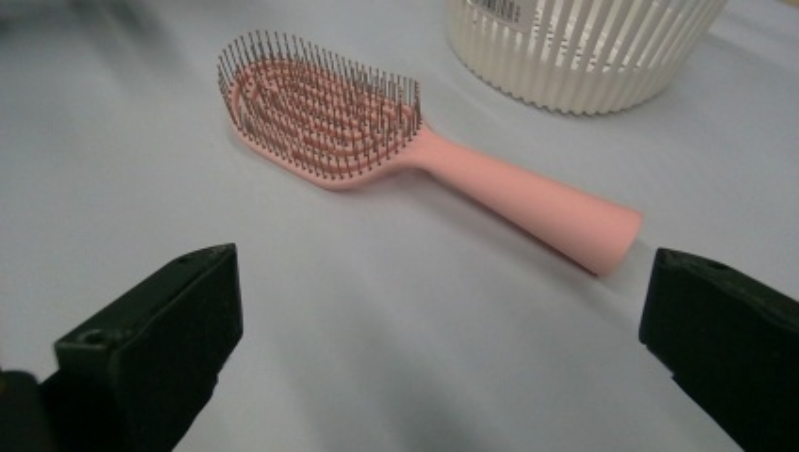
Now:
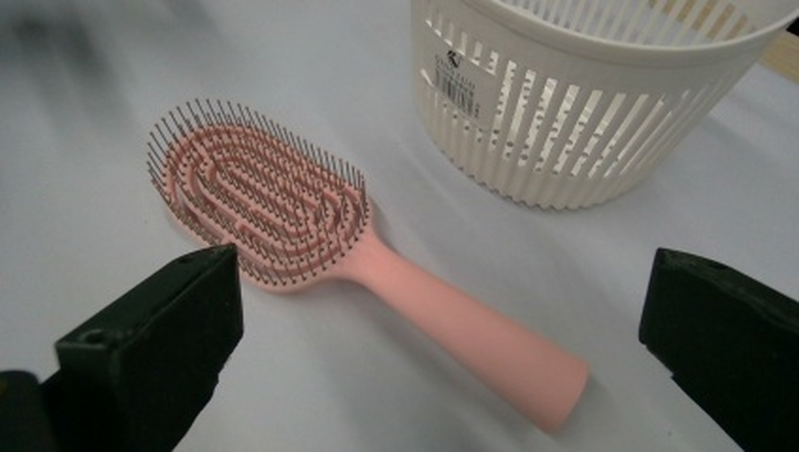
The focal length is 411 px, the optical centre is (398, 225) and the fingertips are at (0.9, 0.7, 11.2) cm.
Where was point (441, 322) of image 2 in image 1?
[501, 190]
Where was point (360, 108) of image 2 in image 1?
[398, 47]
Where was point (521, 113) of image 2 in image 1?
[559, 10]
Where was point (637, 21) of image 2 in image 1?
out of view
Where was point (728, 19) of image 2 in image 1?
out of view
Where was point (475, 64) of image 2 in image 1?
out of view
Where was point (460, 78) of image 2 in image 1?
out of view
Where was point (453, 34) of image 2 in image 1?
out of view
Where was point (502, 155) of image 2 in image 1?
[541, 54]
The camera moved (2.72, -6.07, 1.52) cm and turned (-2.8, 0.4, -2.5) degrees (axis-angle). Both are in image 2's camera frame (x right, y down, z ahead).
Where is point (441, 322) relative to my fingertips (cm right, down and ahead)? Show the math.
In image 1: (501, 190)
Lens distortion: small
Corrected for the turn = (501, 190) rotated by (2.8, -0.4, 2.5) degrees = (500, 174)
Parallax in y = 174 - 322 = -148 px
Pixels from centre = 174 - 225 = -51 px
Depth = (focal length × move down - pixels from centre × move ahead) / parallax = (411 × (-6.07) - (-51) × 1.52) / (-148) = (-2494.77 - (-77.52)) / (-148) = -2417.25 / (-148) = 16.3 cm
Right of the camera = (x - centre x) × depth / focal length = (441 - 398) × 16.3 / 411 = 1.7 cm
Down from the camera = (y - centre y) × depth / focal length = (322 - 225) × 16.3 / 411 = 3.8 cm
From the fingertips = (right, down, depth) - fingertips = (1.7, 3.8, 16.3) - (0.9, 0.7, 11.2) = (0.8, 3.1, 5.1) cm
If I closed now, would that point be between the fingertips? no
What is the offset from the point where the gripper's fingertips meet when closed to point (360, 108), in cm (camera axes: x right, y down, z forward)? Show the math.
In image 1: (398, 47)
Lens distortion: small
Corrected for the turn = (398, 47) rotated by (2.8, -0.4, 2.5) degrees = (403, 23)
Parallax in y = 23 - 108 = -85 px
Pixels from centre = 23 - 225 = -202 px
Depth = (focal length × move down - pixels from centre × move ahead) / parallax = (411 × (-6.07) - (-202) × 1.52) / (-85) = (-2494.77 - (-307.04)) / (-85) = -2187.73 / (-85) = 25.7 cm
Right of the camera = (x - centre x) × depth / focal length = (360 - 398) × 25.7 / 411 = -2.4 cm
Down from the camera = (y - centre y) × depth / focal length = (108 - 225) × 25.7 / 411 = -7.3 cm
From the fingertips = (right, down, depth) - fingertips = (-2.4, -7.3, 25.7) - (0.9, 0.7, 11.2) = (-3.3, -8.0, 14.5) cm
If I closed now, would that point be between the fingertips? no
